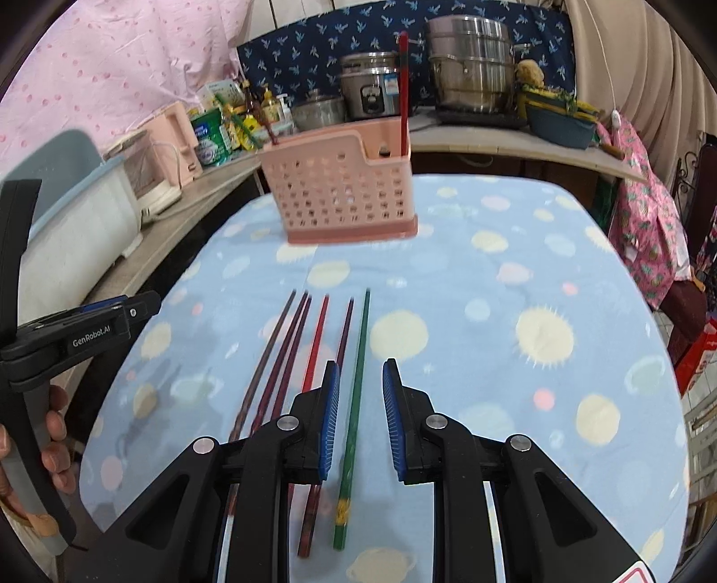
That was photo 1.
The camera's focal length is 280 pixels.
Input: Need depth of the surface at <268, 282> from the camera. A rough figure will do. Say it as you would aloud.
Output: Three hundred thirty-four millimetres.
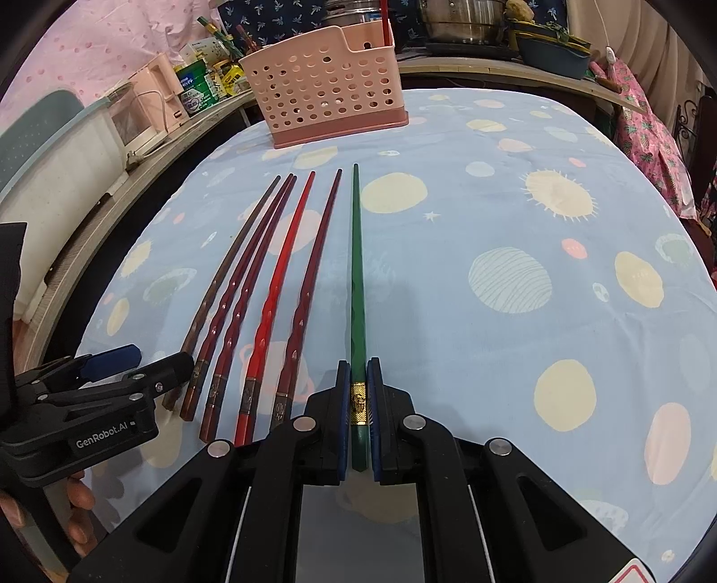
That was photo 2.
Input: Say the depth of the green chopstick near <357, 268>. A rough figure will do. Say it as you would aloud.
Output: One hundred sixty-four millimetres.
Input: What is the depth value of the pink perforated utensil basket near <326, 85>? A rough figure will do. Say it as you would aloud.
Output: Two hundred forty-eight millimetres.
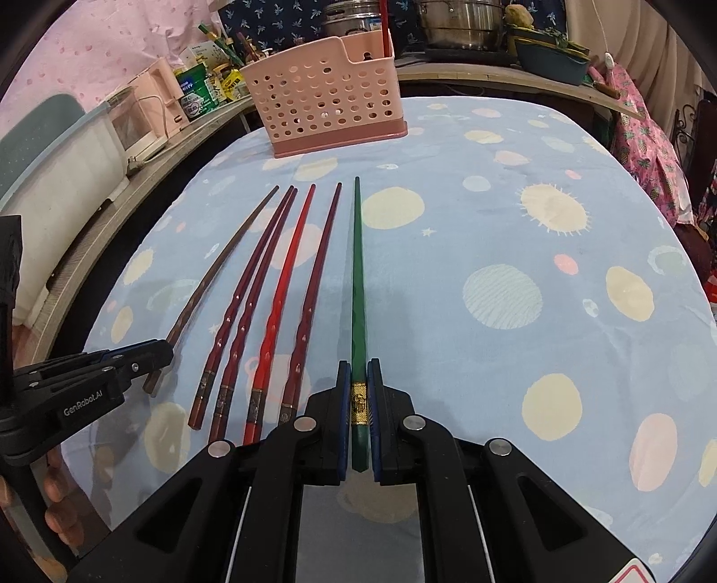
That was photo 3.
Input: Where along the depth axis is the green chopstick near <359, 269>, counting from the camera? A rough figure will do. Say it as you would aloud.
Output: One hundred seventy-two millimetres.
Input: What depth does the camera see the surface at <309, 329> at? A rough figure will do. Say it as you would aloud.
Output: One hundred sixty-two millimetres.
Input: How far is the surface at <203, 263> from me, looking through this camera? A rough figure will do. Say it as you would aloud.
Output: Two hundred thirty millimetres.
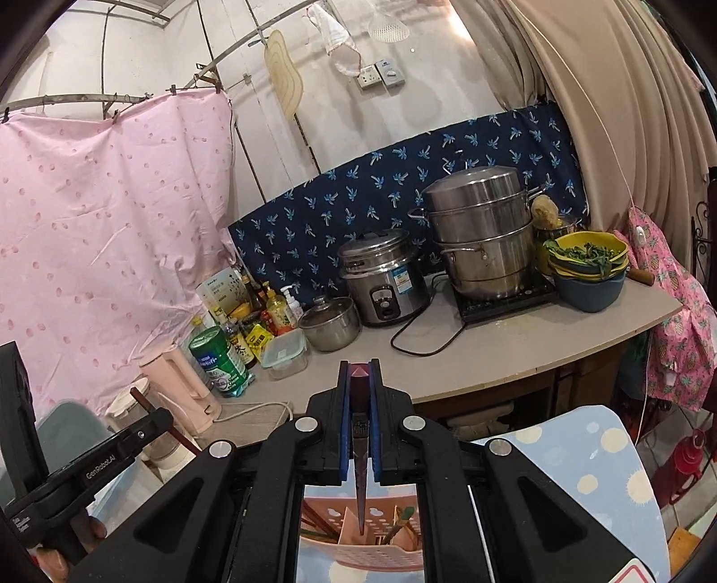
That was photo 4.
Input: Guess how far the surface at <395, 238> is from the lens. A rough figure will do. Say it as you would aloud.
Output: Seven hundred seventy-two millimetres.
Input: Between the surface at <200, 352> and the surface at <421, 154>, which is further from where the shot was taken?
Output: The surface at <421, 154>.
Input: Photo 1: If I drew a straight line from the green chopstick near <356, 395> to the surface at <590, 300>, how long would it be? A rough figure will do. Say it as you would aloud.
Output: Two hundred fifty-nine millimetres.
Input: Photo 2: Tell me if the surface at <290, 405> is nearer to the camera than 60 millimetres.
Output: No.
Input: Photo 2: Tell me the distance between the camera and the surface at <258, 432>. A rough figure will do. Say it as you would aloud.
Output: One hundred twenty-one millimetres.
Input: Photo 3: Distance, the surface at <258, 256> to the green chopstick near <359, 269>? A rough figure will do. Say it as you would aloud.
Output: Ninety-three millimetres.
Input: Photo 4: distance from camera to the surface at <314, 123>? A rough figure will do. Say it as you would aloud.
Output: Nine hundred fifty-eight millimetres.
